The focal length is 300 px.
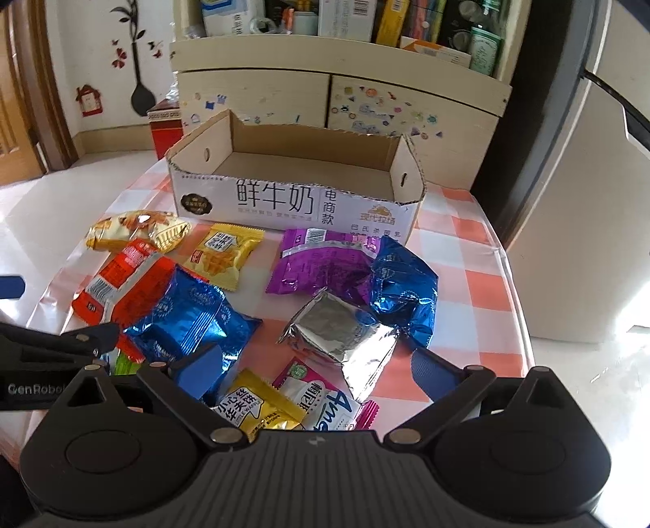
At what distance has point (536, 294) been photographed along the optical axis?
479 millimetres

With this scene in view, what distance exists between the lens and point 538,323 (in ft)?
1.794

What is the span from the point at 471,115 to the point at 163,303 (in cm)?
46.7

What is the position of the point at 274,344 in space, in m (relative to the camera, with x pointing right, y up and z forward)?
(-0.038, -0.058, 0.257)

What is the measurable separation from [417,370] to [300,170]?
0.383 m

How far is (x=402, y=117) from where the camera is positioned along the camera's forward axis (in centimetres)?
40.0

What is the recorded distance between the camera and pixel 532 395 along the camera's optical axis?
0.066 metres

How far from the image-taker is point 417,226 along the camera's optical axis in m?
0.380

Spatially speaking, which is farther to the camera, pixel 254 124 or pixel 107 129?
pixel 107 129

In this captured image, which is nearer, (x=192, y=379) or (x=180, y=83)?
(x=192, y=379)

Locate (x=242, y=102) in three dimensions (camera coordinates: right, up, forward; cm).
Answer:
(-12.1, 28.4, 42.0)

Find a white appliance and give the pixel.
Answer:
[580,203]

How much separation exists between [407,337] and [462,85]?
36.7cm

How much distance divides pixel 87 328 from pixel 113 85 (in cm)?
123.6

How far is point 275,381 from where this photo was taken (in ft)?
0.754

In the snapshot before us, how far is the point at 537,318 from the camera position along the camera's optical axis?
0.535 meters

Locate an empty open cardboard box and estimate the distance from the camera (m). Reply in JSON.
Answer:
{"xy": [300, 203], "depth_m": 0.311}

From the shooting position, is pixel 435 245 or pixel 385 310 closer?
pixel 385 310

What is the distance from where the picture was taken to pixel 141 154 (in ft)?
3.300
